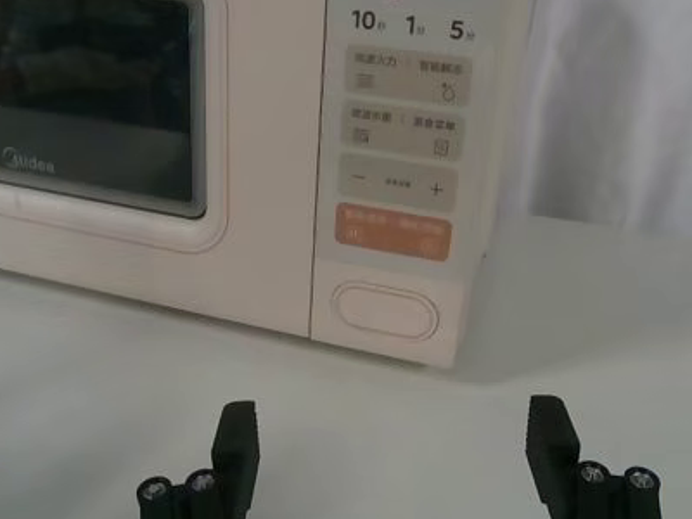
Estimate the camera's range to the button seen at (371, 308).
That's 35.9 centimeters.
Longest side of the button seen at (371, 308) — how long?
5.6 centimeters.
